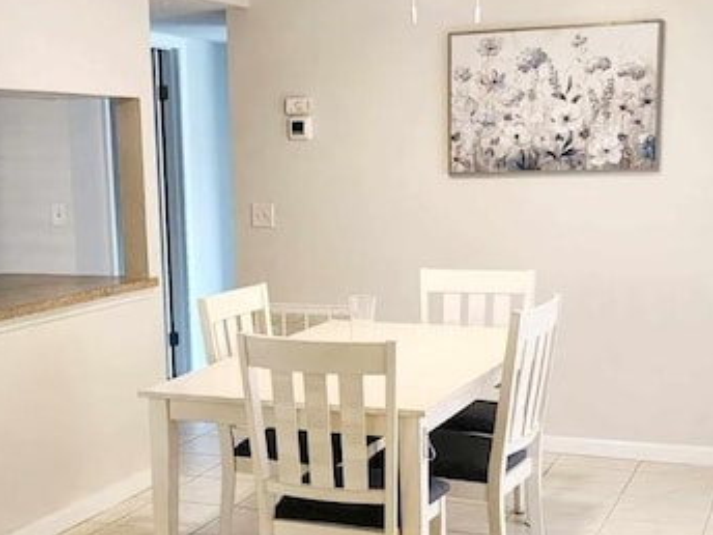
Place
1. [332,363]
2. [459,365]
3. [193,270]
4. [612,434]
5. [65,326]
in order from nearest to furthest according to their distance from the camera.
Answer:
1. [332,363]
2. [459,365]
3. [65,326]
4. [612,434]
5. [193,270]

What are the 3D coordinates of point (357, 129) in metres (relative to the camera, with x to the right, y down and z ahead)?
(0.01, -0.63, 5.24)

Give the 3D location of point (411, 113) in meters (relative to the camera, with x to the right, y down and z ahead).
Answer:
(0.25, -0.69, 5.12)

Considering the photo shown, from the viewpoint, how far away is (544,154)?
4.86m

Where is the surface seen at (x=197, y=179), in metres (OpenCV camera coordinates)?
(-0.93, -0.51, 6.65)

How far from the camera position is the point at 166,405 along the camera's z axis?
10.3 ft

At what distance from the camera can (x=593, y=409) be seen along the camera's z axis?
495 cm

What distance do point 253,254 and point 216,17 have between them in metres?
1.25

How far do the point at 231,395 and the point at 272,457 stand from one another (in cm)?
45

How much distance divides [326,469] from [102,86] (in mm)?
2153

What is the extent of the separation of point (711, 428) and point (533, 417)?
5.34 ft

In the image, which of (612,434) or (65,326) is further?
(612,434)

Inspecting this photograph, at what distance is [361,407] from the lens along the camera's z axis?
277 cm

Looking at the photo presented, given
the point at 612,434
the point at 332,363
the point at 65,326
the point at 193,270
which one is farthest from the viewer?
the point at 193,270

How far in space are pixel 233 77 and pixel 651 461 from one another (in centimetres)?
265

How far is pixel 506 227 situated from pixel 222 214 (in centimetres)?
246

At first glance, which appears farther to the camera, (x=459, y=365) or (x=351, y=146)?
(x=351, y=146)

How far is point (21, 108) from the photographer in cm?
512

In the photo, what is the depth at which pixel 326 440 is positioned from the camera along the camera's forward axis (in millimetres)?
2852

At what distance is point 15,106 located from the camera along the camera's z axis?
5.11m

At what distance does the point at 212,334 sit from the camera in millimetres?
3681

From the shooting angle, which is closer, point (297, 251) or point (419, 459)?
point (419, 459)

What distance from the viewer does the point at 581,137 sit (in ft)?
15.7
